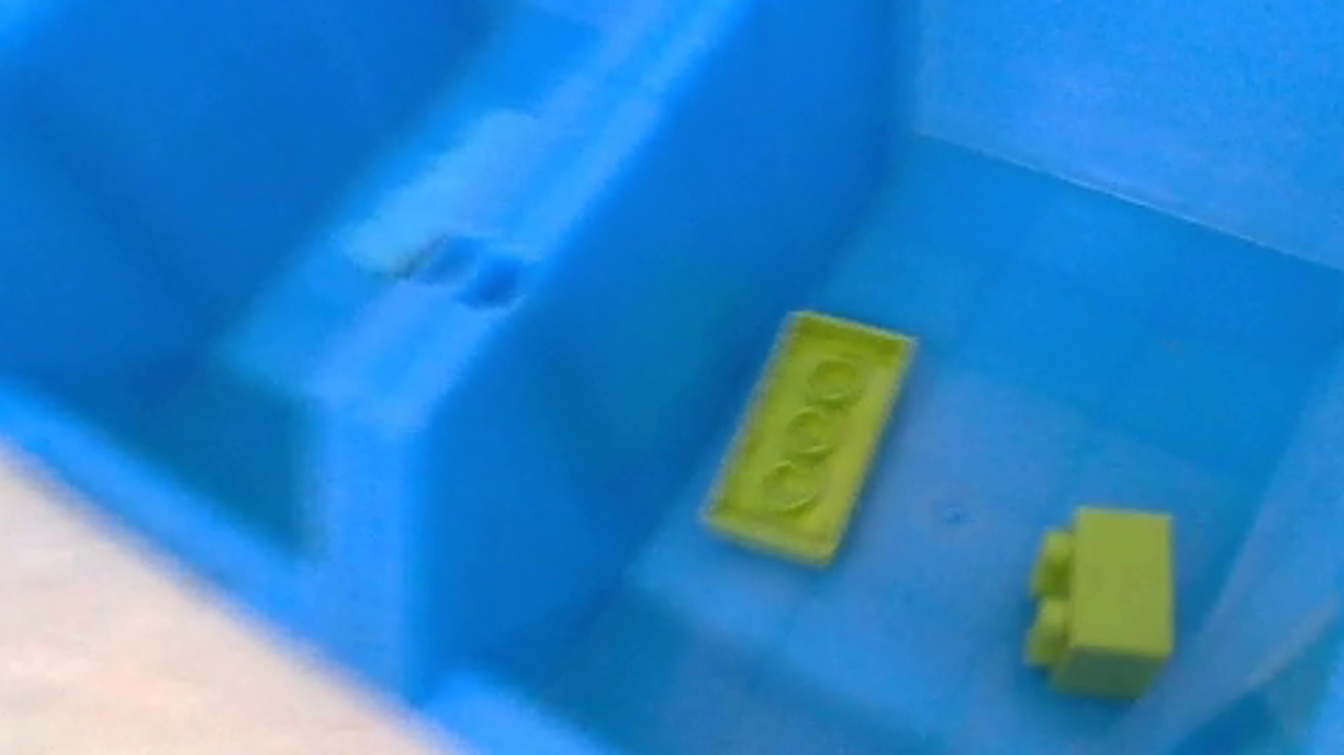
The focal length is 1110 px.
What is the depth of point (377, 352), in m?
0.186
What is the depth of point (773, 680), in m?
0.261
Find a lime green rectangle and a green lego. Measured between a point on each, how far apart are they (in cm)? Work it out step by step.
Lime green rectangle: pixel (815, 419), depth ≈ 27.7 cm
Green lego: pixel (1101, 579), depth ≈ 22.7 cm
Offset in the image plane ≈ 6.3 cm
Depth offset = 27.7 - 22.7 = 5.0 cm
Total distance = √(offset in the image plane² + depth offset²) = √(6.3² + 5.0²) = 8.0 cm
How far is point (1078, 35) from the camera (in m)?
0.272
